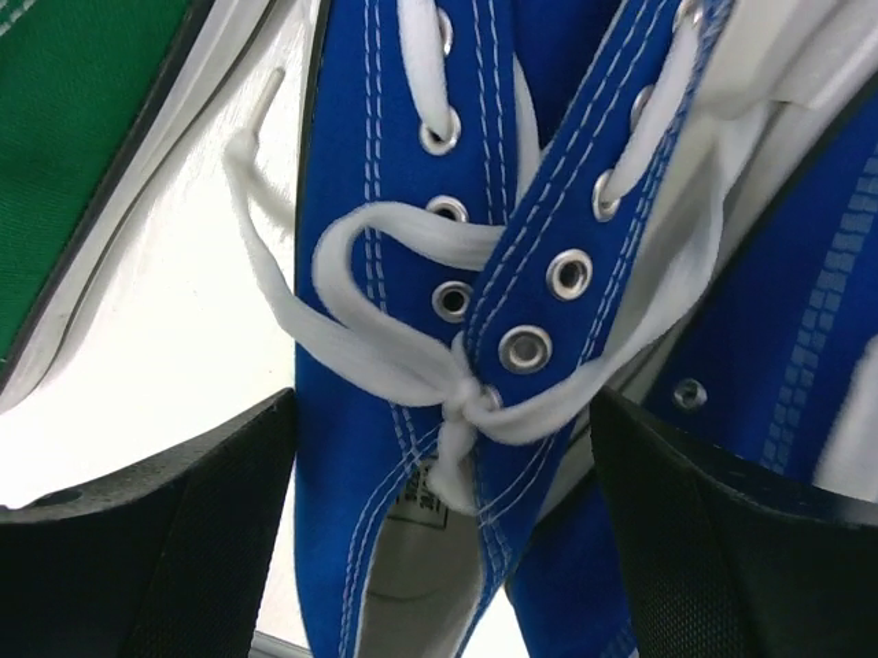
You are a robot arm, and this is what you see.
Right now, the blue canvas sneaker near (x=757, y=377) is 7.7 cm from the gripper tips.
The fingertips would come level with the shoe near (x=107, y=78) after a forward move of 3.7 cm.
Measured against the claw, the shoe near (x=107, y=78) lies left.
